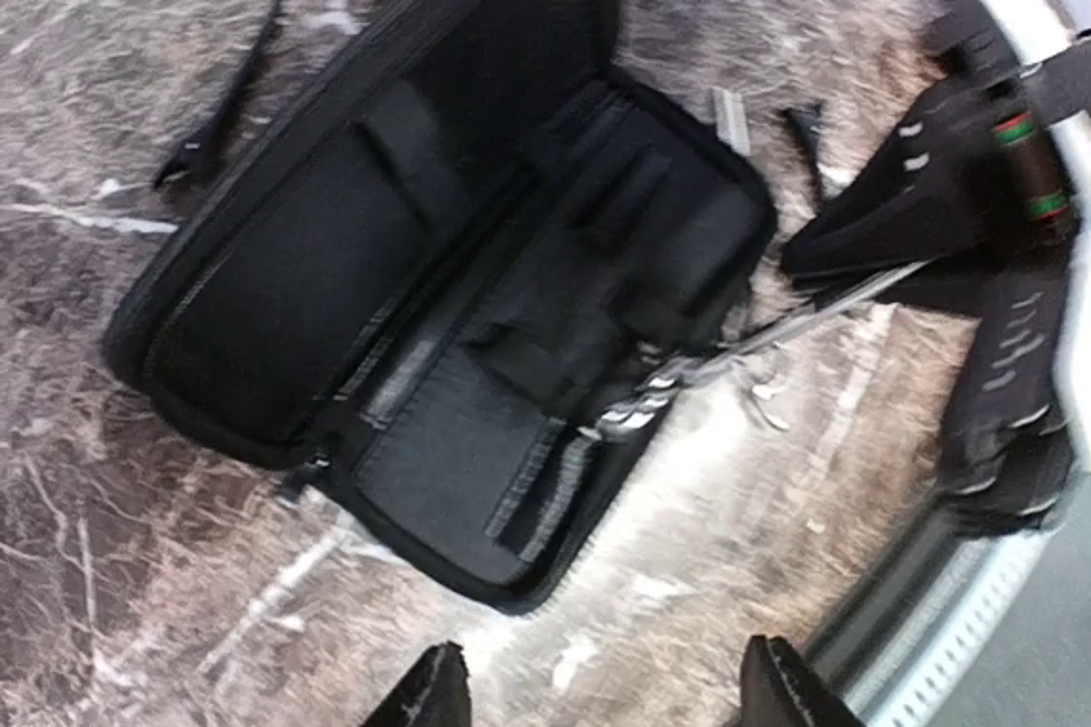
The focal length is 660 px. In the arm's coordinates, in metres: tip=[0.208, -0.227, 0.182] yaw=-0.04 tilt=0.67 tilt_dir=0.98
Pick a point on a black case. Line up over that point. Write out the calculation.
Black case: at (450, 257)
Going straight down, the gripper lands at: (450, 526)
Gap right in the picture: about 0.000 m
Gap up in the picture: about 0.102 m
Picture right, in the arm's axes = (cos(yaw), sin(yaw)) = (cos(-0.04), sin(-0.04)) = (0.999, -0.040)
Picture up, in the arm's axes = (-sin(yaw), cos(yaw)) = (0.040, 0.999)
Move = gap right * picture right + gap up * picture up = 0.000 * (0.999, -0.040) + 0.102 * (0.040, 0.999) = (0.004, 0.102) m
Goal = tip + move = (0.208, -0.227) + (0.004, 0.102) = (0.212, -0.125) m
Length of the move = sqrt(0.004^2 + 0.102^2) = 0.102 m
Already lined up (within 0.02 m)? 0.102 >= 0.02, so no
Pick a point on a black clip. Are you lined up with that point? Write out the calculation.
Black clip: at (197, 157)
Going straight down, the gripper lands at: (450, 526)
Gap right in the picture: about -0.106 m
Gap up in the picture: about 0.141 m
Picture right, in the arm's axes = (cos(yaw), sin(yaw)) = (cos(-0.04), sin(-0.04)) = (0.999, -0.040)
Picture up, in the arm's axes = (-sin(yaw), cos(yaw)) = (0.040, 0.999)
Move = gap right * picture right + gap up * picture up = -0.106 * (0.999, -0.040) + 0.141 * (0.040, 0.999) = (-0.100, 0.145) m
Goal = tip + move = (0.208, -0.227) + (-0.100, 0.145) = (0.108, -0.082) m
Length of the move = sqrt((-0.100)^2 + 0.145^2) = 0.176 m
Lined up (within 0.02 m)? 0.176 >= 0.02, so no
